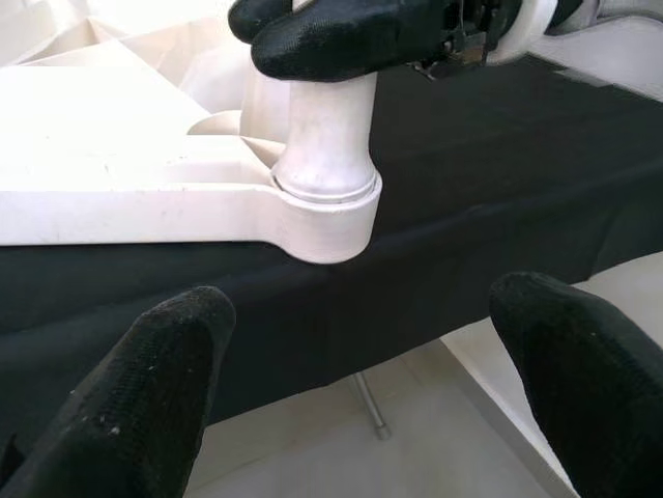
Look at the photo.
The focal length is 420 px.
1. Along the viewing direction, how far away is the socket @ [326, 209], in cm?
Roughly 19.8 cm.
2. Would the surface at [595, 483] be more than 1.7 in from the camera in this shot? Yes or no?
yes
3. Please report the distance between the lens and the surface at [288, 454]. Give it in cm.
The surface at [288, 454] sits about 83.2 cm away.
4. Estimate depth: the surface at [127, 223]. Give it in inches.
The depth is 8.4 in.
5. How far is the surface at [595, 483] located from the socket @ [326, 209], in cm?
Just about 15.1 cm.
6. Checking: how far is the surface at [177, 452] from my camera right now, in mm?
Close to 67 mm.
